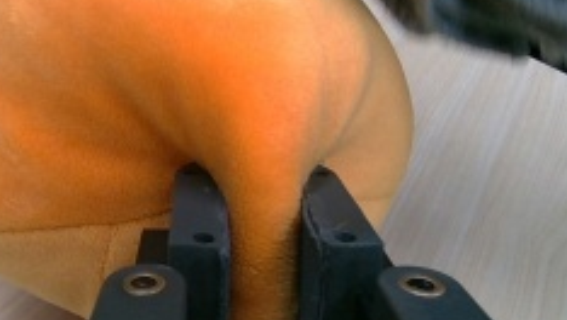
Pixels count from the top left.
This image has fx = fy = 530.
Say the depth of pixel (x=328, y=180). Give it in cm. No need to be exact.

10 cm

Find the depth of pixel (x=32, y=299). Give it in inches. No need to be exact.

6 in

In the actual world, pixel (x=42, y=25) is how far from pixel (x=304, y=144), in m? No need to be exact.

0.06 m

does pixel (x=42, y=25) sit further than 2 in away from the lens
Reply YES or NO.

YES

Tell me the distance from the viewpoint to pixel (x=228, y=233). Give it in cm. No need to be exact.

9 cm

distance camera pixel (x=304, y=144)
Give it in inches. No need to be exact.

3 in

